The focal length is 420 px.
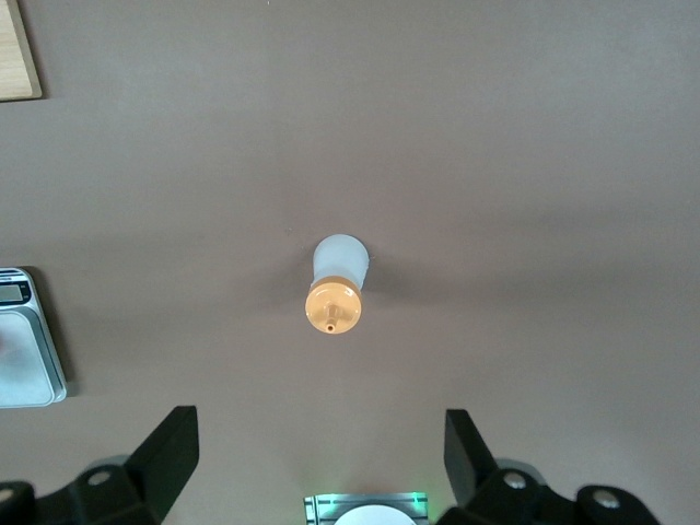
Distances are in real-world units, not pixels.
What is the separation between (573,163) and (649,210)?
4.61 inches

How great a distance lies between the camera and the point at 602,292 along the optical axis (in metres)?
0.556

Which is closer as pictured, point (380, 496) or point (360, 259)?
point (360, 259)

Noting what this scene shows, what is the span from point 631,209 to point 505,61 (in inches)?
9.50

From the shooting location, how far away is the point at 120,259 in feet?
1.829

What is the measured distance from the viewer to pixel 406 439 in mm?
636

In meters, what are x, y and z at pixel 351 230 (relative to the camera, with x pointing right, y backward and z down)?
(-0.001, -0.538, -0.043)

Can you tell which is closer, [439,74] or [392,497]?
[439,74]

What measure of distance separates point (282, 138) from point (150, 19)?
19.2 cm

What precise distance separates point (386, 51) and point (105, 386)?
600mm

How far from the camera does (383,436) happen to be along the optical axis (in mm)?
636

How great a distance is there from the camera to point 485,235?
0.536 metres

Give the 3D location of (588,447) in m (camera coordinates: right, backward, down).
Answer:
(0.357, -0.633, 0.278)

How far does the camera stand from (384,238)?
0.541 metres

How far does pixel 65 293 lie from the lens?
575mm

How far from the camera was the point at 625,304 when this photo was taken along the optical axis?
1.839 feet

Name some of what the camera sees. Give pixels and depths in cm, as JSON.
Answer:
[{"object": "bottle", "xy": [334, 288], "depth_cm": 39.2}]

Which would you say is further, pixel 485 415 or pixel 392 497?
pixel 392 497
